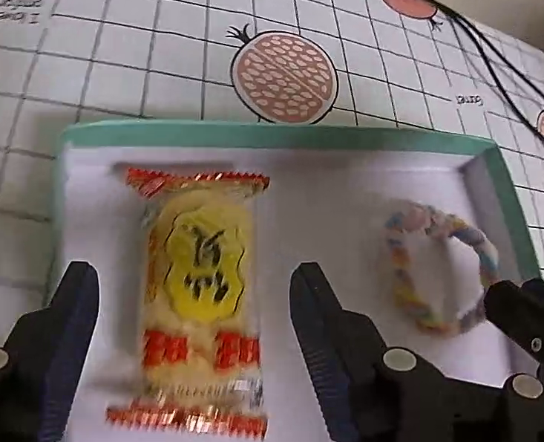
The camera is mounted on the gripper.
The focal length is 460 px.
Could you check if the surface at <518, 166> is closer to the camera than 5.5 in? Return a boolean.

false

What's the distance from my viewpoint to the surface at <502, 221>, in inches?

It's about 9.4 in away.

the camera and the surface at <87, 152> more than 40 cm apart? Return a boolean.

false

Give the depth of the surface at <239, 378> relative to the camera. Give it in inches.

About 5.9 in.

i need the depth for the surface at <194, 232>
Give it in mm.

That's 160 mm.

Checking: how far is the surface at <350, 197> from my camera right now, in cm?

Around 22.3 cm.

